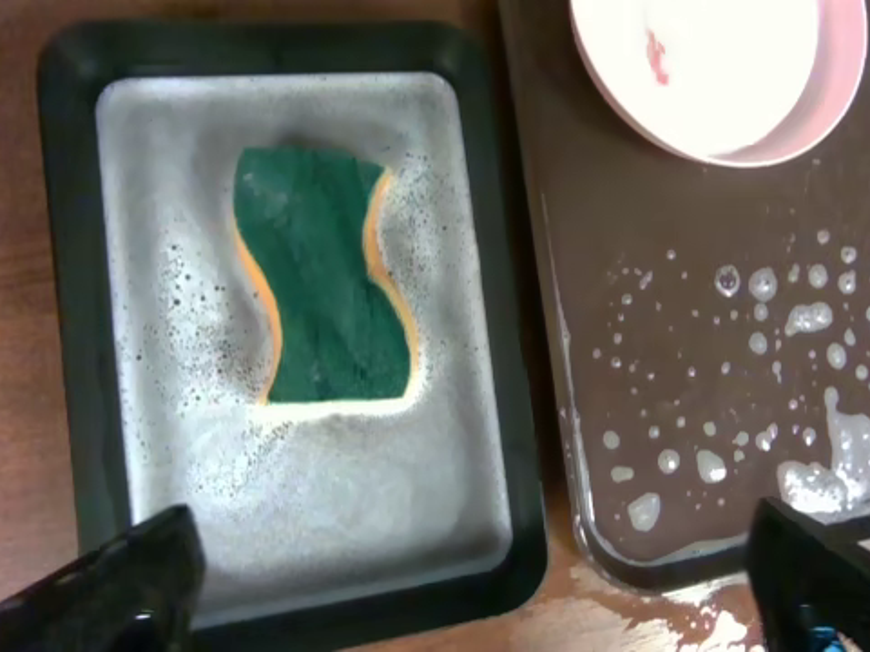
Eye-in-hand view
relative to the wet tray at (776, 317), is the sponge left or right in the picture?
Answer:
left
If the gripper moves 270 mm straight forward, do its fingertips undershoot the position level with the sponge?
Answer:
nope
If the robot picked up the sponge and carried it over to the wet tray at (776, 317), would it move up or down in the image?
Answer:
down
